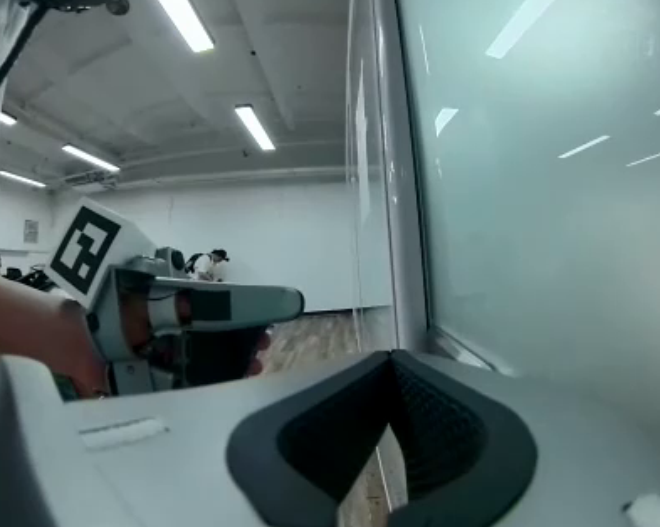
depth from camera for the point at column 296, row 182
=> about 461 centimetres
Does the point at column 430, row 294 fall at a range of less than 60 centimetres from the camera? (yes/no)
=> yes
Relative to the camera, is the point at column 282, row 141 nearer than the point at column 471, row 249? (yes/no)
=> no
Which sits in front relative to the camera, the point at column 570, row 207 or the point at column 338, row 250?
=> the point at column 570, row 207
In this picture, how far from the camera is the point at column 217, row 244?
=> about 468 centimetres
